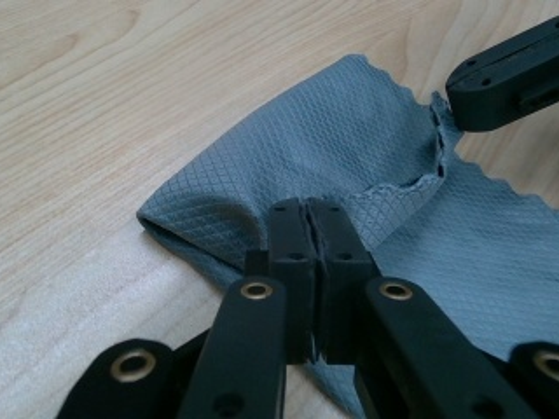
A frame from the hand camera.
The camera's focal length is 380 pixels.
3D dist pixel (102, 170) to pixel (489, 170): 166 mm
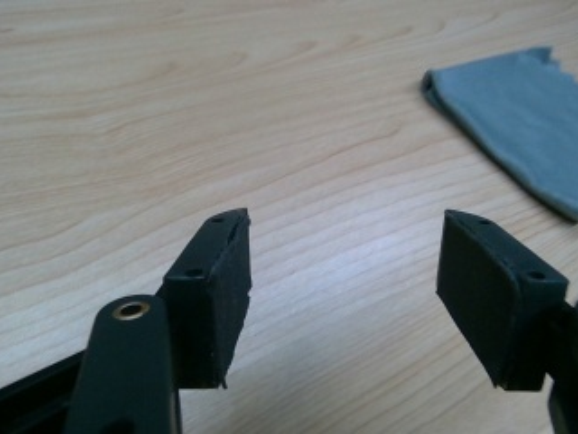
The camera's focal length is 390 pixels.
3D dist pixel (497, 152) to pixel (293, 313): 145 mm
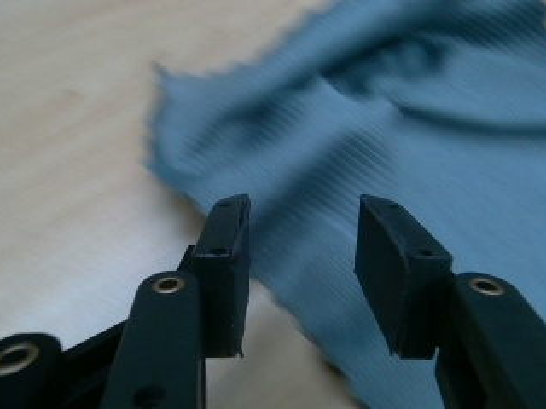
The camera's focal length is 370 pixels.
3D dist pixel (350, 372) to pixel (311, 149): 84 mm
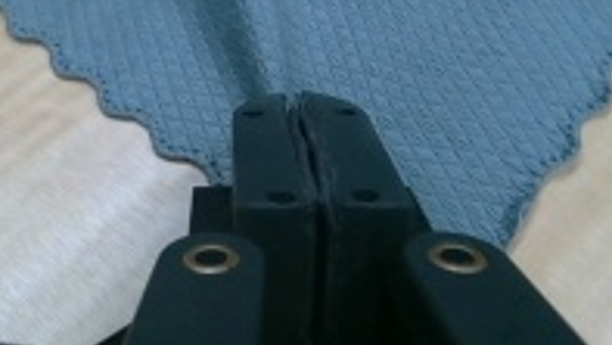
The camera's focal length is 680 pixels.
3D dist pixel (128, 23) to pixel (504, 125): 69 mm
